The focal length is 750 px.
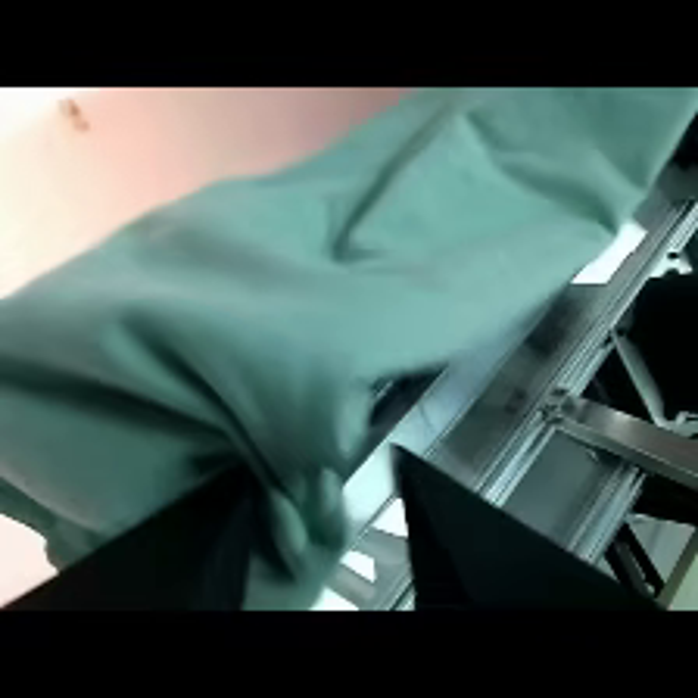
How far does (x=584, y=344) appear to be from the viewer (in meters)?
0.700

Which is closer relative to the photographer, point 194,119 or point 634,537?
point 194,119

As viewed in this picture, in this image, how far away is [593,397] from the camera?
28.04 inches

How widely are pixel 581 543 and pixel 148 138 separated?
0.513m

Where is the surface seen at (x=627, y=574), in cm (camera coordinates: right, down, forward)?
(29.8, 21.1, 73.7)

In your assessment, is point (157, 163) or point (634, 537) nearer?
point (157, 163)

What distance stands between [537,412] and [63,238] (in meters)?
0.420

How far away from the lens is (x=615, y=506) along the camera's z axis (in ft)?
2.336

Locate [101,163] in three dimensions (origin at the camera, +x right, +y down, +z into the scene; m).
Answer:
(-0.130, -0.115, 0.436)

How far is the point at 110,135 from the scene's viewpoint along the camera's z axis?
440 millimetres

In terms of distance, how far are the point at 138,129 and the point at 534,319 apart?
382mm

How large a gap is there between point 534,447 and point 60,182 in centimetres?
43.0

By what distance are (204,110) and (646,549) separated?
1.968ft

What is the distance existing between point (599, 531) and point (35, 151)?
572mm

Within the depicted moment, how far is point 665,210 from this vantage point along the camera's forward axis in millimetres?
811

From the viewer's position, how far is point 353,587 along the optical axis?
0.538 m

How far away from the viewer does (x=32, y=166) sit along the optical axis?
412 mm

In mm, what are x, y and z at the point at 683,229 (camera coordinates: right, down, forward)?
(384, -141, 800)

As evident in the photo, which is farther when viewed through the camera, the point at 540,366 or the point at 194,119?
the point at 540,366

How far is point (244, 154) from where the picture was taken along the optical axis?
494 millimetres

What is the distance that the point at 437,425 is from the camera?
1.950 ft
